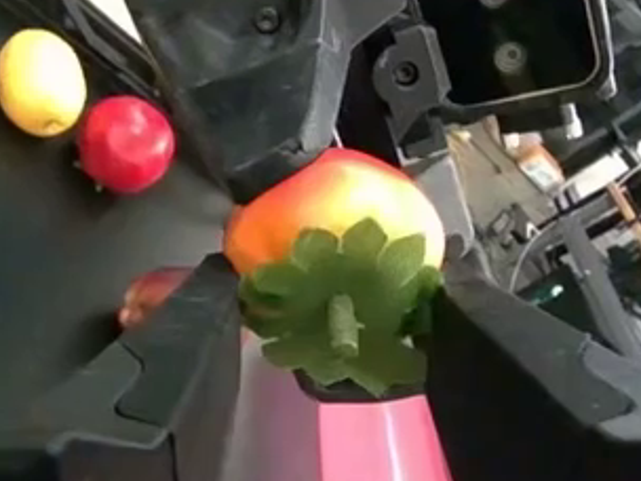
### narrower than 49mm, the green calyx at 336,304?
Yes

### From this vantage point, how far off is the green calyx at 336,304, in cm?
9.3

